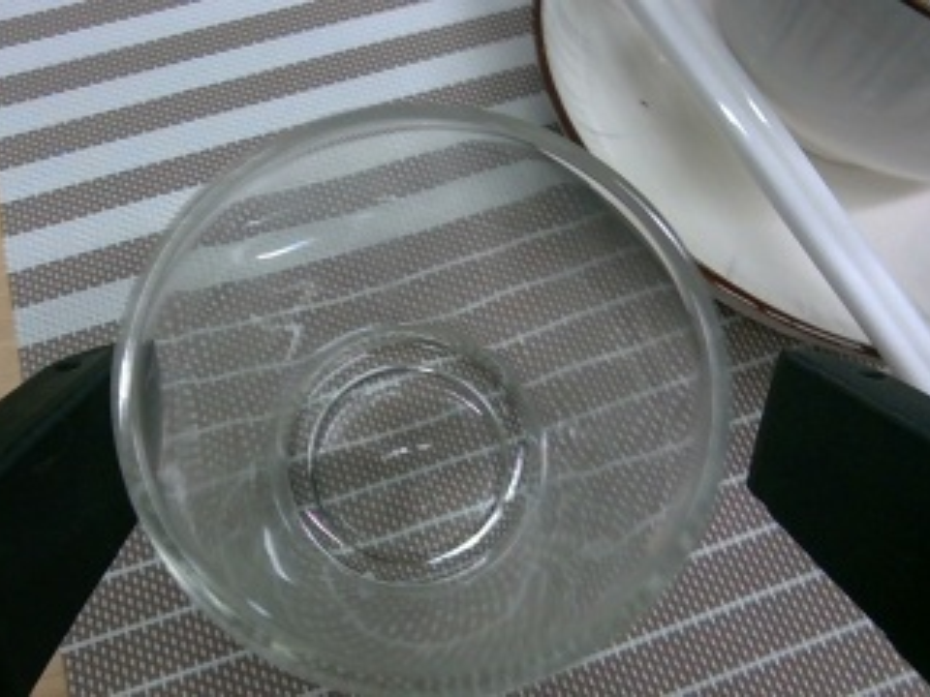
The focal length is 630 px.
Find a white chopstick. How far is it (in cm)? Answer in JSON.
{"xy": [818, 239], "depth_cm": 13.3}
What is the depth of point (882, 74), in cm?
12.0
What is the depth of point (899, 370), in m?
0.126
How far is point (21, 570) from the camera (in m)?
0.064
